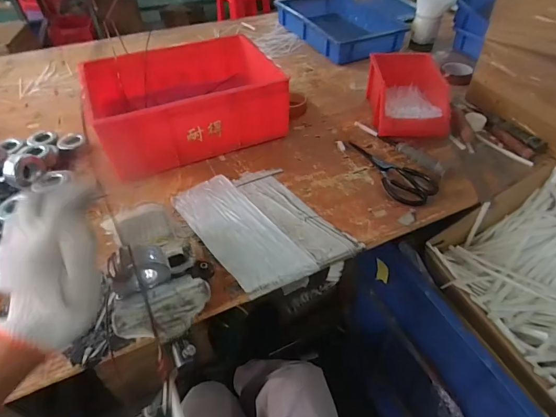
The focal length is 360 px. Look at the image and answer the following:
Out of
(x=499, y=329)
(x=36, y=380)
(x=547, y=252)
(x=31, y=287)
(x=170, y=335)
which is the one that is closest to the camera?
(x=31, y=287)

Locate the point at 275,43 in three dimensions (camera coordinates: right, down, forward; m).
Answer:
(-0.008, -0.596, 1.289)

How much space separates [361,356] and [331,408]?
537 mm

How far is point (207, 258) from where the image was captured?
0.613 m

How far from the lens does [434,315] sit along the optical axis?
0.648 meters

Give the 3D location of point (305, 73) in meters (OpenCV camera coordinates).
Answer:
(0.086, -0.424, 1.122)

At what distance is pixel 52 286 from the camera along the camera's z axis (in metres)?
0.323

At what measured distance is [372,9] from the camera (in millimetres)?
1424

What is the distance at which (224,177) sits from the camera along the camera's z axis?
2.491 feet

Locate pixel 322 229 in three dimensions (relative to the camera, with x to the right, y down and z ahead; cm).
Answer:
(8.0, 3.7, 64.4)

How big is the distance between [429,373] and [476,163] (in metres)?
0.453

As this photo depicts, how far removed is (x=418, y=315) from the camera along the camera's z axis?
0.705 meters

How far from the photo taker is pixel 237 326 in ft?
4.543

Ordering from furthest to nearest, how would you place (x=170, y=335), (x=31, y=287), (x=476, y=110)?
(x=476, y=110)
(x=170, y=335)
(x=31, y=287)

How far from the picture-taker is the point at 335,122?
920mm

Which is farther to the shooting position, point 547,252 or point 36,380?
point 547,252

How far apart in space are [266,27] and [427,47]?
24.21 inches

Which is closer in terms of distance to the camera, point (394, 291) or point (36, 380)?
point (36, 380)

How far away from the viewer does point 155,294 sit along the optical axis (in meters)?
0.419

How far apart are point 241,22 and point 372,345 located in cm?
132.0

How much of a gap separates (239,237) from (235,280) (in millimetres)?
90

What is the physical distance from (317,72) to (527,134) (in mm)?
609

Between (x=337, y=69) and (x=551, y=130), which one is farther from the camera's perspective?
(x=337, y=69)
